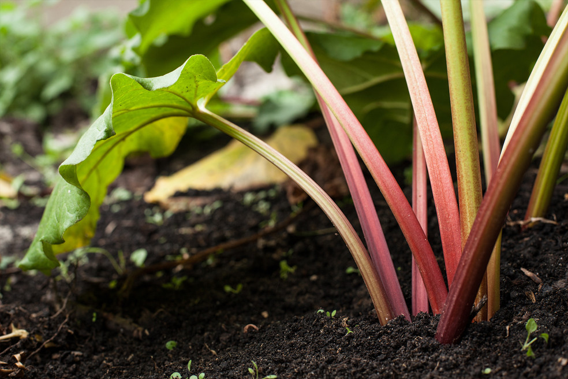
Could you estimate how far the twig @ column 204, row 253 is from the camera?
=> 75.5 centimeters
dist the twig @ column 204, row 253 to the green sprout @ column 529, row 331?
=> 41.5 centimeters
How far off is the pink rhubarb stalk @ column 421, row 215 from whoever took this picture?
=> 55.4 centimeters
How much does the green sprout @ column 529, row 331 measure along its longest side?
=> 2.8 centimeters
The leaf stem @ column 318, row 200: how long?
=> 24.3 centimeters
